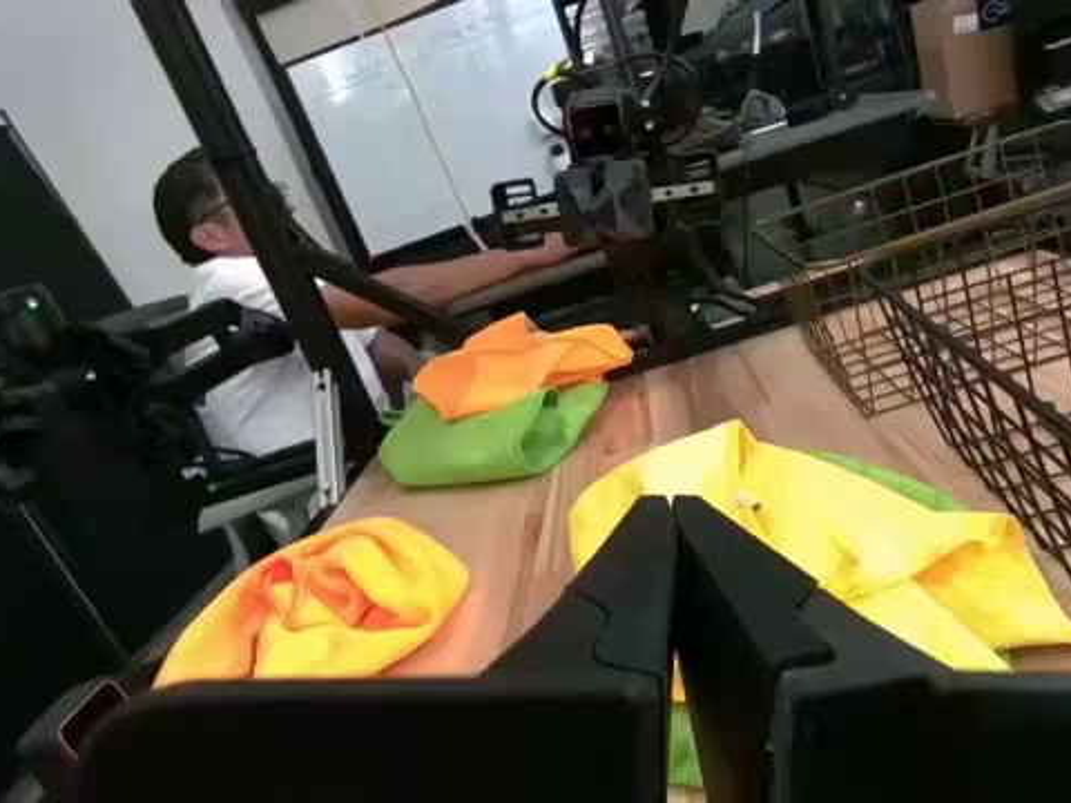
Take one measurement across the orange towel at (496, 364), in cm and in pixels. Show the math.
Actual size ≈ 22.2 cm
Opposite edges: (413, 388), (615, 330)
Size in the image = √((615 − 413)² + (388 − 330)²) = 210 px
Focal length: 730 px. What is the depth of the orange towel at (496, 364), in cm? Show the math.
Depth = focal length × actual size / size in the image = 730 × 22.2 / 210 = 77.2 cm
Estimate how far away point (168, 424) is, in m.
0.815
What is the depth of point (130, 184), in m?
2.481
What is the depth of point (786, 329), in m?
0.759
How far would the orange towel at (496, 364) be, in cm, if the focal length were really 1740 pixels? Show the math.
Depth = focal length × actual size / size in the image = 1740 × 22.2 / 210 = 183.9 cm
